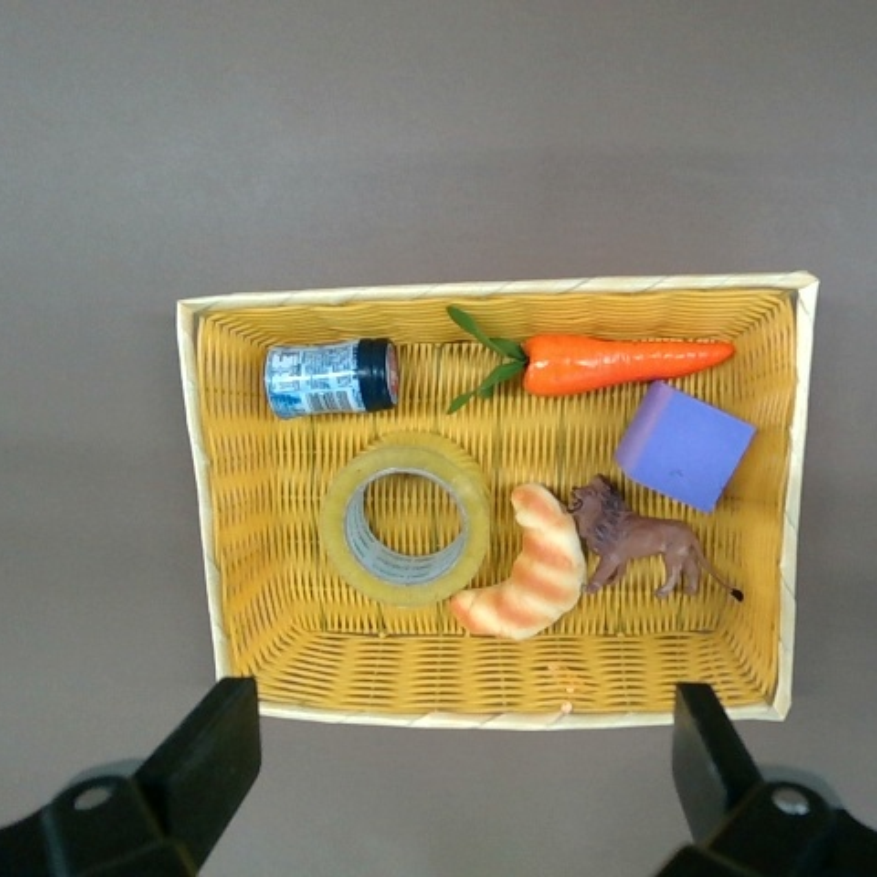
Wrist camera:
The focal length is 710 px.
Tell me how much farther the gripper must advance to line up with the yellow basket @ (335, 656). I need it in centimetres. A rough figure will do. 34 centimetres
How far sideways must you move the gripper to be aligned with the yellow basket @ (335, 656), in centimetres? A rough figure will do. left: 12 centimetres
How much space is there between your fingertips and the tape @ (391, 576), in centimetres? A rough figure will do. 33 centimetres
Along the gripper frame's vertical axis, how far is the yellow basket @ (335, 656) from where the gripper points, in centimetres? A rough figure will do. down: 14 centimetres
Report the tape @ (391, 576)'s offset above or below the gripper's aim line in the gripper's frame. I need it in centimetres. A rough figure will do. down: 7 centimetres
